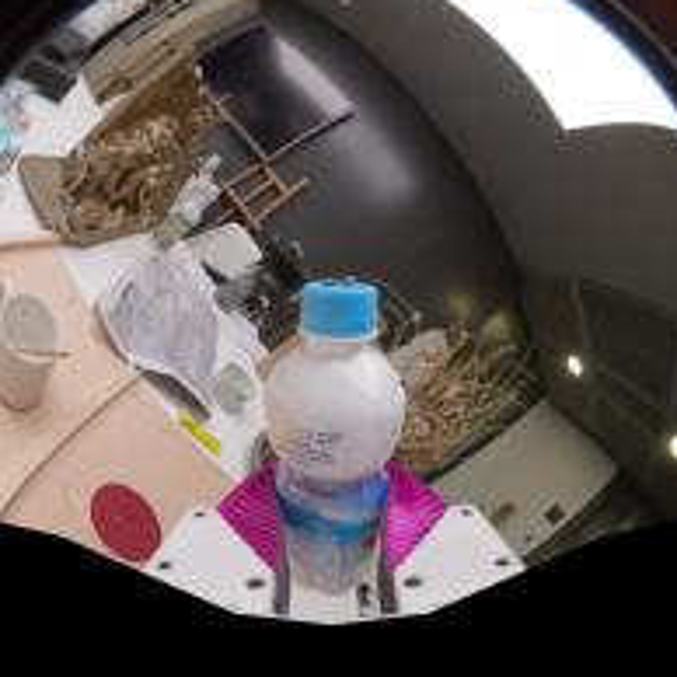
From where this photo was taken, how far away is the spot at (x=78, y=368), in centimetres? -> About 27.3 cm.
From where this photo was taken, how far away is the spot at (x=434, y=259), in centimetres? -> About 251.5 cm.
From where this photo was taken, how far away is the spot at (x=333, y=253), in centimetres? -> About 238.5 cm.
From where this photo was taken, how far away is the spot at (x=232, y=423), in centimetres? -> About 55.0 cm.
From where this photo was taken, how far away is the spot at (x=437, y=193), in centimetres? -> About 235.0 cm.
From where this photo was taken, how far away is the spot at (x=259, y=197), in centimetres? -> About 217.2 cm.
